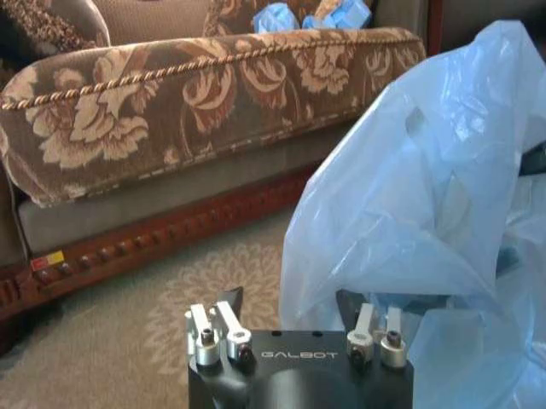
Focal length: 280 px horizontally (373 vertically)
Kindly provide the distance between the sofa located at (196, 95) and pixel (88, 205). 311 millimetres
How far does the sofa located at (196, 95) lie from the point of view of this shot? 644 millimetres
Pixel (392, 20) or pixel (51, 208), which one's closer? pixel (51, 208)
How far away does pixel (39, 55) sit from the point where this was shot? 611 millimetres
how far away is pixel (317, 23) from the camera in this shot 1110 millimetres
